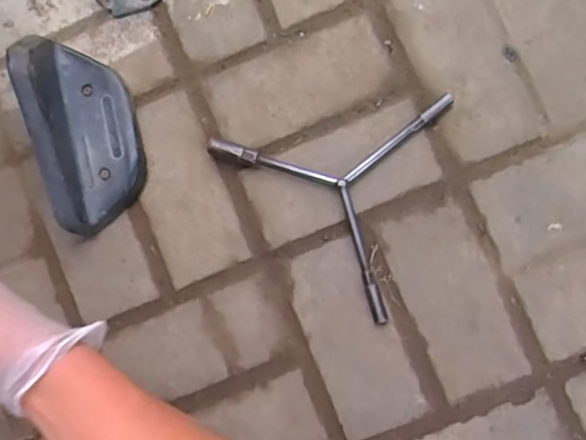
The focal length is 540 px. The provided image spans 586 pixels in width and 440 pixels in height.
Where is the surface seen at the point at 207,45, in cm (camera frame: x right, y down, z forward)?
(-8.6, -17.6, 54.1)

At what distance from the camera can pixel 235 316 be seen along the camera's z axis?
0.522 m

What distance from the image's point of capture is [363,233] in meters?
0.516

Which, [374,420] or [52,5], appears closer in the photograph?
[374,420]

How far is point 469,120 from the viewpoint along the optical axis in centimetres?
51.3

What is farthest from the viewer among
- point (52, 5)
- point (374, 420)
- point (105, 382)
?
point (52, 5)

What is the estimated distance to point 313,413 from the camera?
0.509 metres

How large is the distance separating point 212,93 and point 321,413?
32.8cm

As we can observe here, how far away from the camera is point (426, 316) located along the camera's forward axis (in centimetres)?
50.3

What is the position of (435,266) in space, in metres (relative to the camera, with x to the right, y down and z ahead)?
(0.133, 0.044, 0.503)

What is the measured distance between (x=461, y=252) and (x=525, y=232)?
2.39 inches

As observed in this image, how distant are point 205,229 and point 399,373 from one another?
0.232 metres

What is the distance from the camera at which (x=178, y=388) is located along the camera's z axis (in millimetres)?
518

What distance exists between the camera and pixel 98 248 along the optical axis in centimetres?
54.0

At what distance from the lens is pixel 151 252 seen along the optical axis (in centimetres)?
53.3

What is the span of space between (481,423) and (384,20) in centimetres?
39.2

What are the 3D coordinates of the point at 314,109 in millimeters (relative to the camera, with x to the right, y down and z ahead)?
(21, -108, 528)

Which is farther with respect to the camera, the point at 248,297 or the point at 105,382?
the point at 248,297

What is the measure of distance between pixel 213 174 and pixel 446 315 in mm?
260

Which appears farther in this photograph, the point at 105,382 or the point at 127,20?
the point at 127,20

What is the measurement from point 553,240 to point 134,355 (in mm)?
412

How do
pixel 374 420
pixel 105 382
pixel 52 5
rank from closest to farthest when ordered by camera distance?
1. pixel 105 382
2. pixel 374 420
3. pixel 52 5

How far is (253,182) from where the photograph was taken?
52.8cm
